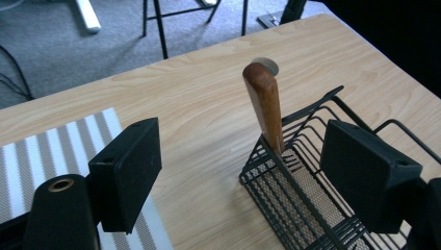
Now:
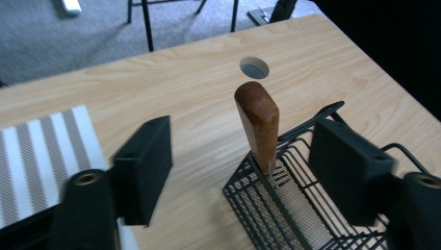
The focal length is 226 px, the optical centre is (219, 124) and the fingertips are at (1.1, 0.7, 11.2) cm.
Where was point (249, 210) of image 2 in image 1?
[266, 196]
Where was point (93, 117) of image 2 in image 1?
[120, 117]
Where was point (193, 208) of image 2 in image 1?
[213, 195]
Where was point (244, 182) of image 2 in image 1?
[262, 169]
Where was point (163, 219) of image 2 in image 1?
[186, 205]
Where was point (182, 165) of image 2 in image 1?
[200, 157]
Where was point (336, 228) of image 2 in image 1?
[349, 211]
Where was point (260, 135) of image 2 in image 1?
[264, 104]
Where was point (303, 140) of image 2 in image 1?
[312, 128]
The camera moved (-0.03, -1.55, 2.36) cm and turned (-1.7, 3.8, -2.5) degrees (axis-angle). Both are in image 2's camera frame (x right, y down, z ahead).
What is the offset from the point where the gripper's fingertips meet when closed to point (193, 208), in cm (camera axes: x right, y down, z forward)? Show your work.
Same point in image 1: (213, 195)
Lens distortion: small
Without the rotation = (213, 195) rotated by (1.7, -3.8, 2.5) degrees = (195, 187)
Parallax in y = 187 − 208 = -21 px
Pixels from centre = 187 − 124 = 63 px
Depth = (focal length × move down − pixels from centre × move ahead) / parallax = (226 × (-1.55) − 63 × 2.36) / (-21) = (-350.3 − 148.68) / (-21) = -498.98 / (-21) = 23.8 cm
Right of the camera = (x − centre x) × depth / focal length = (193 − 219) × 23.8 / 226 = -2.7 cm
Down from the camera = (y − centre y) × depth / focal length = (208 − 124) × 23.8 / 226 = 8.8 cm
Offset = (right, down, depth) − fingertips = (-2.7, 8.8, 23.8) − (1.1, 0.7, 11.2) = (-3.8, 8.1, 12.6) cm
Between the fingers? no
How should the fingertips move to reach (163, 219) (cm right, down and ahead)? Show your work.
Same point in image 1: (186, 205)
Lens distortion: small
Without the rotation = (186, 205) rotated by (1.7, -3.8, 2.5) degrees = (168, 197)
Parallax in y = 197 − 219 = -22 px
Pixels from centre = 197 − 124 = 73 px
Depth = (focal length × move down − pixels from centre × move ahead) / parallax = (226 × (-1.55) − 73 × 2.36) / (-22) = (-350.3 − 172.28) / (-22) = -522.58 / (-22) = 23.8 cm
Right of the camera = (x − centre x) × depth / focal length = (163 − 219) × 23.8 / 226 = -5.9 cm
Down from the camera = (y − centre y) × depth / focal length = (219 − 124) × 23.8 / 226 = 10.0 cm
Offset = (right, down, depth) − fingertips = (-5.9, 10.0, 23.8) − (1.1, 0.7, 11.2) = (-7.0, 9.3, 12.6) cm
Between the fingers? no
